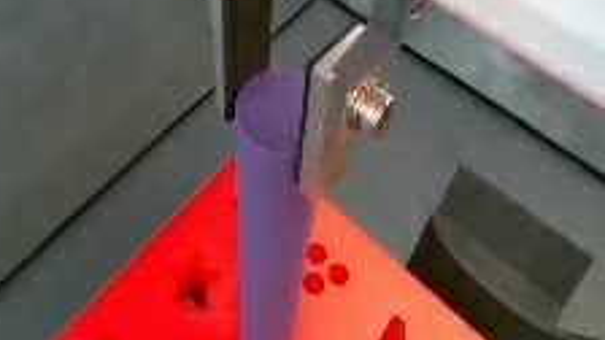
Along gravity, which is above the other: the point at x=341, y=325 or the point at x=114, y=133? The point at x=341, y=325
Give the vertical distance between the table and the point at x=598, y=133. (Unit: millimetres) Roughly 25 millimetres
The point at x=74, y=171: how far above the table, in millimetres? Roughly 22 millimetres
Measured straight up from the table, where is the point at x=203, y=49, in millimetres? Roughly 27 millimetres
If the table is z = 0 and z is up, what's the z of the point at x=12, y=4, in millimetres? Roughly 110 millimetres
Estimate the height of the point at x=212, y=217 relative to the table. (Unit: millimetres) Roughly 49 millimetres
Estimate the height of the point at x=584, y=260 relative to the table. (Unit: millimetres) Roughly 33 millimetres
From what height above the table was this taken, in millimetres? Roughly 314 millimetres
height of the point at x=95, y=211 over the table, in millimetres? Roughly 0 millimetres
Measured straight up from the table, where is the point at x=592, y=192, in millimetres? Roughly 0 millimetres
